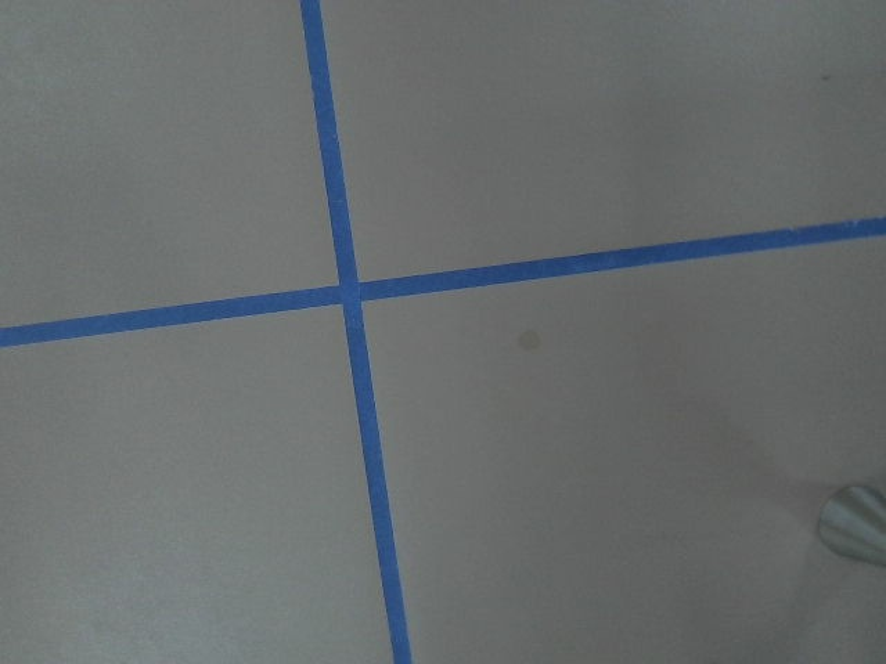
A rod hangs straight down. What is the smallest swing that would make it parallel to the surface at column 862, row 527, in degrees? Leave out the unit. 72
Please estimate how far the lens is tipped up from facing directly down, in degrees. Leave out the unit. 5
